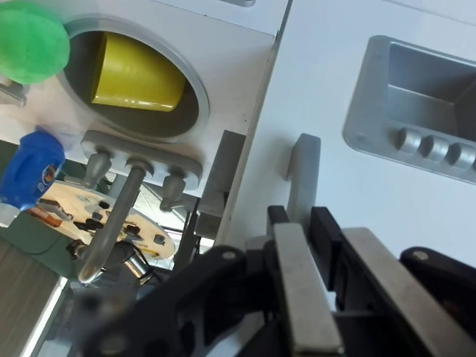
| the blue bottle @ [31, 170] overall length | 13.3 cm. |
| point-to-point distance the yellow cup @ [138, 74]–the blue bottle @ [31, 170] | 22.0 cm. |
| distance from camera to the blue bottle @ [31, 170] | 46.3 cm. |
